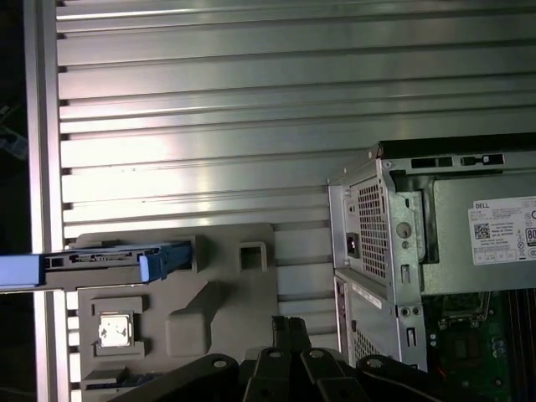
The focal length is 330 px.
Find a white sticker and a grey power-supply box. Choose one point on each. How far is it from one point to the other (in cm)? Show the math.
White sticker: at (501, 224), depth ~ 21.9 cm
Grey power-supply box: at (434, 215), depth ~ 20.7 cm
Offset in the image plane ~ 5.2 cm
Depth offset = 21.9 - 20.7 = 1.2 cm
Total distance = sqrt(offset in the image plane**2 + depth offset**2) = sqrt(5.2**2 + 1.2**2) = 5.3 cm
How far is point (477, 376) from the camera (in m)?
0.352
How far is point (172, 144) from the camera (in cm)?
37.7
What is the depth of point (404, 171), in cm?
20.9
